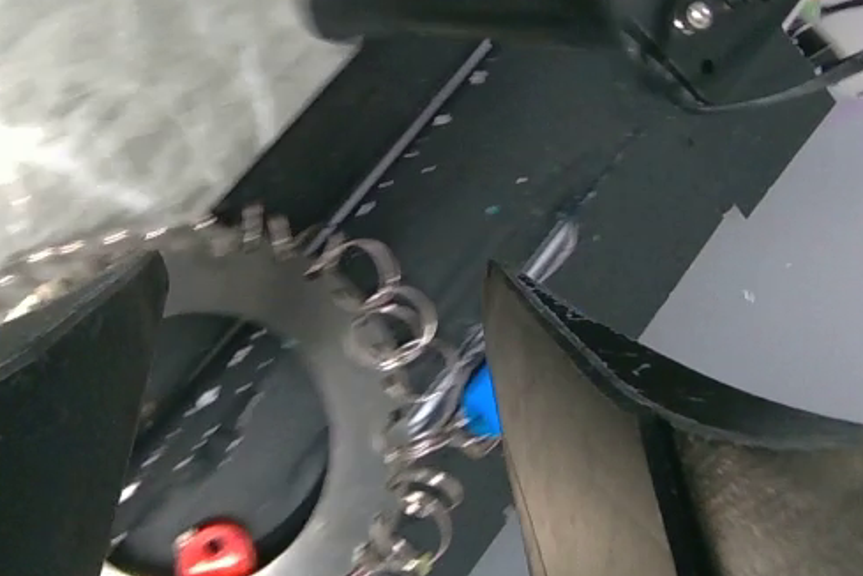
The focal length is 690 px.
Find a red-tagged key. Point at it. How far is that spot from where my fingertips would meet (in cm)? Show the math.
Where the fingertips would meet: pixel (321, 272), depth ≈ 14.9 cm
Red-tagged key: pixel (216, 555), depth ≈ 21.8 cm
Ahead = object depth - fingertip depth = 21.8 - 14.9 = 6.9 cm
Right of the fingertips ≈ -3.6 cm
Down from the fingertips ≈ 9.9 cm
Straight-line distance = sqrt(ahead^2 + right^2 + down^2) = sqrt(6.9^2 + (-3.6)^2 + 9.9^2) = 12.6 cm
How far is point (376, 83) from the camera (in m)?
0.240
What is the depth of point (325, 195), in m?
0.236
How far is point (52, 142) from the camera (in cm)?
21.0
